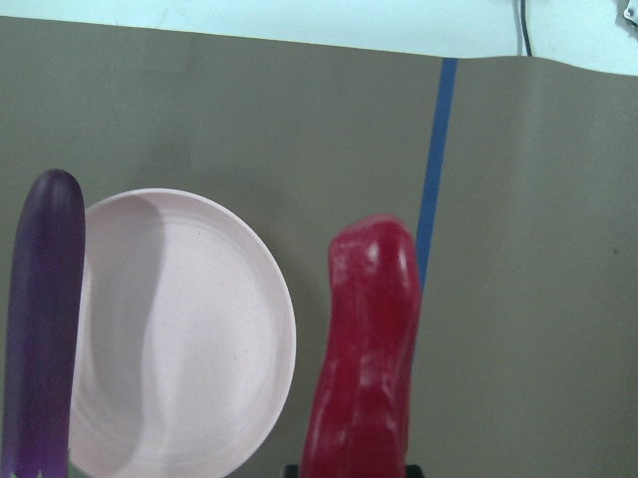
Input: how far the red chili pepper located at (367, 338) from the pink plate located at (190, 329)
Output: The red chili pepper located at (367, 338) and the pink plate located at (190, 329) sit about 8.5 inches from each other.
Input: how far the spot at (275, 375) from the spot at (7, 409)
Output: The spot at (275, 375) and the spot at (7, 409) sit about 6.5 inches from each other.
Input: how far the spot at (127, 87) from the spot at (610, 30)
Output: The spot at (127, 87) and the spot at (610, 30) sit about 16.3 inches from each other.
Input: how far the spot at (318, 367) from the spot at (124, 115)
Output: The spot at (318, 367) and the spot at (124, 115) sit about 9.6 inches from each other.
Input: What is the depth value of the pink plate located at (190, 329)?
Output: The pink plate located at (190, 329) is at a depth of 12.9 inches.
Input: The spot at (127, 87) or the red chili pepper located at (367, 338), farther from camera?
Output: Of the spot at (127, 87) and the red chili pepper located at (367, 338), the more remote from the camera is the spot at (127, 87).
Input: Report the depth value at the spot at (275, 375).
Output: Along the camera's viewing axis, the spot at (275, 375) is 12.1 inches out.
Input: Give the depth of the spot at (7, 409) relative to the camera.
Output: The distance from the camera to the spot at (7, 409) is 11.1 inches.
